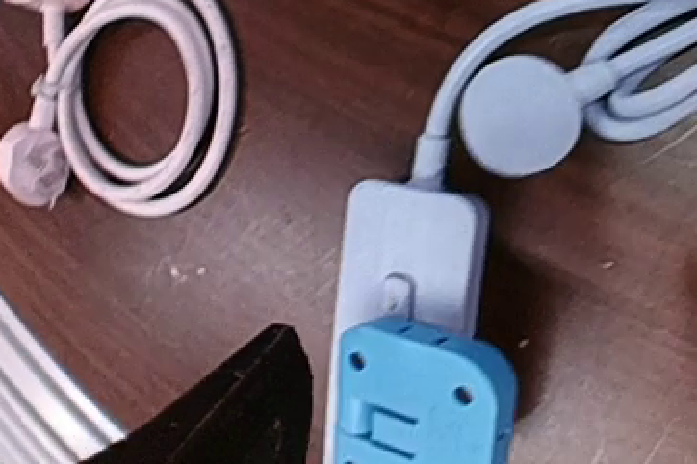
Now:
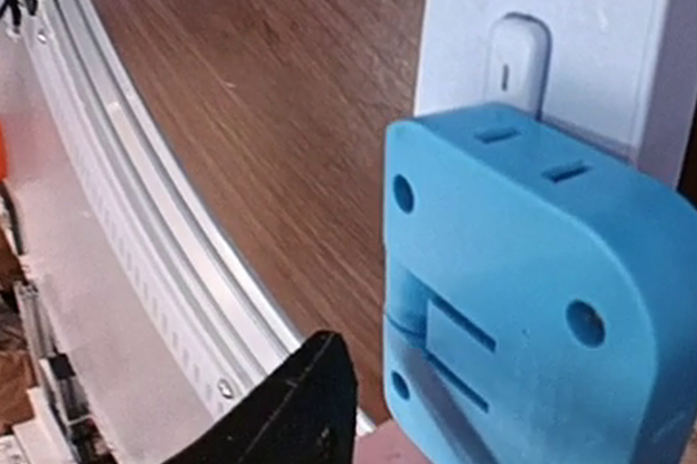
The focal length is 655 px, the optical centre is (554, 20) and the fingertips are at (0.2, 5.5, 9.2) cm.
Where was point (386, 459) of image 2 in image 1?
out of view
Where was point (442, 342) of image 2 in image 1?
[383, 432]
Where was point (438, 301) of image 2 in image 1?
[380, 410]
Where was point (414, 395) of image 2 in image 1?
out of view
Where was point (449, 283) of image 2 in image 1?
[389, 399]
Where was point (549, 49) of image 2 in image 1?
[414, 289]
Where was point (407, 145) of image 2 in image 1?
[360, 337]
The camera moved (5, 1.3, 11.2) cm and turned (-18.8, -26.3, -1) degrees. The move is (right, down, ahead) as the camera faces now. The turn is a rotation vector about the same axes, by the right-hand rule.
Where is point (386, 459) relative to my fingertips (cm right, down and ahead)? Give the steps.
In image 1: out of view, so can't triangulate
Depth ≈ 11.0 cm
Right of the camera ≈ -3.4 cm
Down from the camera ≈ 9.0 cm
From the fingertips = (right, down, depth) − fingertips = (-3.4, 9.0, 11.0) − (0.2, 5.5, 9.2) = (-3.6, 3.5, 1.8) cm
Between the fingers? no
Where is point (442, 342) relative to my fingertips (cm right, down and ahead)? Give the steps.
In image 1: (383, 432)
Lens distortion: too large to triangulate
Depth ≈ 8.8 cm
Right of the camera ≈ -1.7 cm
Down from the camera ≈ 4.8 cm
From the fingertips = (right, down, depth) − fingertips = (-1.7, 4.8, 8.8) − (0.2, 5.5, 9.2) = (-1.9, -0.7, -0.4) cm
Between the fingers? yes
